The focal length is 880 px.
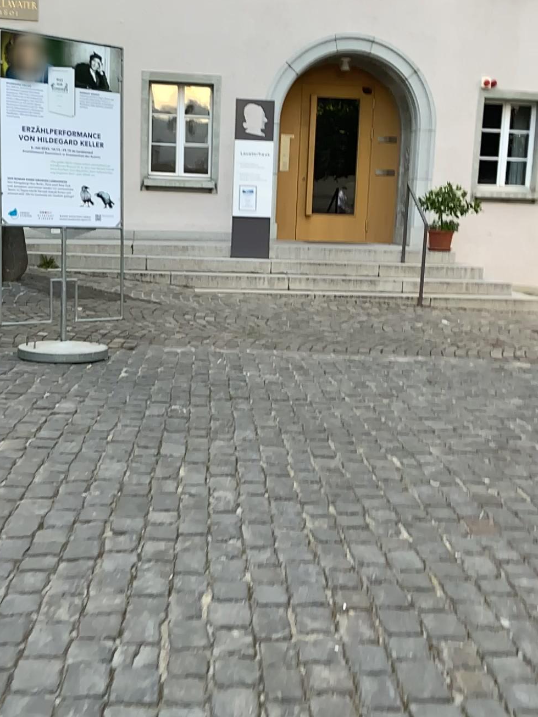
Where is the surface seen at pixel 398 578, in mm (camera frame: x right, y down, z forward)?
(432, 736, 2956)

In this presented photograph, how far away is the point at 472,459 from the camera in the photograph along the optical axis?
4.47 m

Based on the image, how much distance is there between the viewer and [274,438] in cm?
445

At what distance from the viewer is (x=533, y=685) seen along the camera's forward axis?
2375mm

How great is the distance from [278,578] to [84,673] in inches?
31.9

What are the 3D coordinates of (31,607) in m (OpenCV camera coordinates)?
(-0.68, 0.71, 2.54)

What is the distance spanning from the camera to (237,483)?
3740 millimetres

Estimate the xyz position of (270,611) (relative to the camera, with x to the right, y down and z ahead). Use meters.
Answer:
(0.00, 0.75, 2.63)

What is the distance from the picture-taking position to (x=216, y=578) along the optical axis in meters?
2.82

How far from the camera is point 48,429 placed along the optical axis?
4246mm

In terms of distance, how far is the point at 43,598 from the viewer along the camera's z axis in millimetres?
2591

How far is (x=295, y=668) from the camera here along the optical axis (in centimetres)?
233

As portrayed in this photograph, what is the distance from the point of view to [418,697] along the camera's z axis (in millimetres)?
2255
